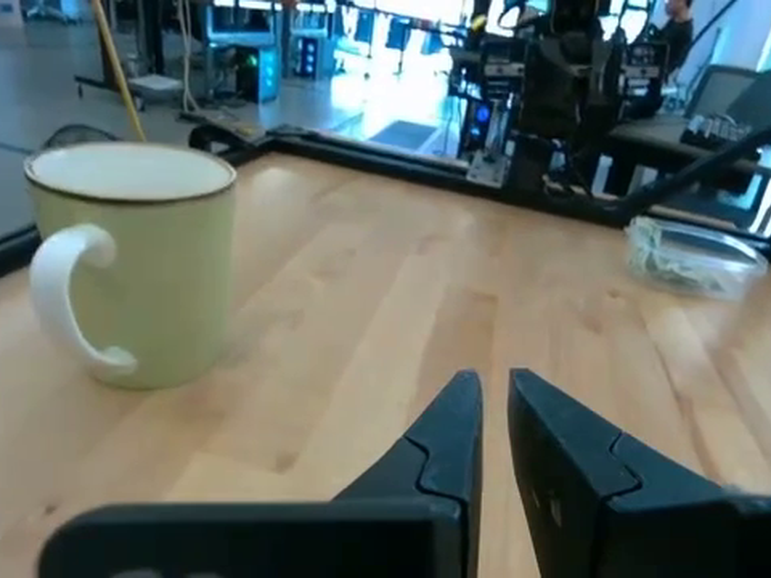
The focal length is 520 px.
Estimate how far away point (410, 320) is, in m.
0.428
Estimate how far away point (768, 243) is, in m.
0.740
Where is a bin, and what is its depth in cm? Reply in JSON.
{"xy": [697, 256], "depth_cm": 58.8}
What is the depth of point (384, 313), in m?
0.429
